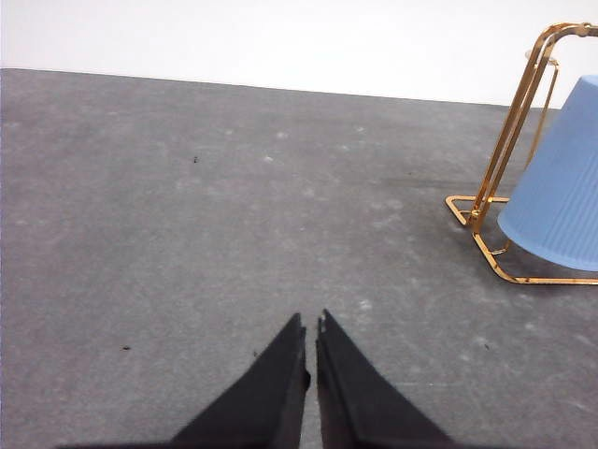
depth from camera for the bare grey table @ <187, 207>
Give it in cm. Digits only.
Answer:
37.5
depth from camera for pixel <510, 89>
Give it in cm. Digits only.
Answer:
72.0
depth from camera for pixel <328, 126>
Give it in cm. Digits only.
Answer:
57.5
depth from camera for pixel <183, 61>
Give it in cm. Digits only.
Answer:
66.1
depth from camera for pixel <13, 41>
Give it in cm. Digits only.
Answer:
62.8
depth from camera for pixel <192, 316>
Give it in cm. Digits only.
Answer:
27.1
